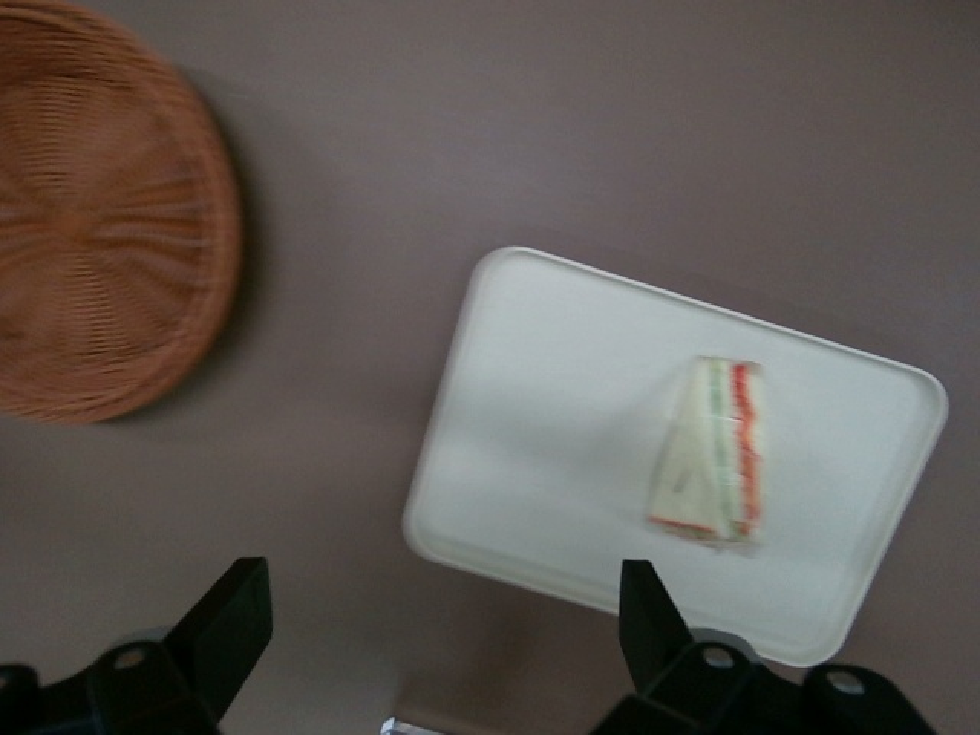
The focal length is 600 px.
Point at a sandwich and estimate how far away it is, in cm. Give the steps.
Pixel: (712, 450)
Opposite edges: (700, 541), (726, 361)
Apparent span = √((726 - 700)² + (541 - 361)²) = 182 px
Physical span ≈ 14.8 cm
Depth = focal length × physical span / apparent span = 600 × 14.8 / 182 = 48.8 cm
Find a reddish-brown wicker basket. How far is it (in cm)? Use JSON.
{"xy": [92, 215], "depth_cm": 45.7}
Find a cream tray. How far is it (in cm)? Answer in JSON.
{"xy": [552, 429], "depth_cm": 47.9}
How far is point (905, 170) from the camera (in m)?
0.434
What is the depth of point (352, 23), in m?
0.437
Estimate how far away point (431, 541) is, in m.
0.500
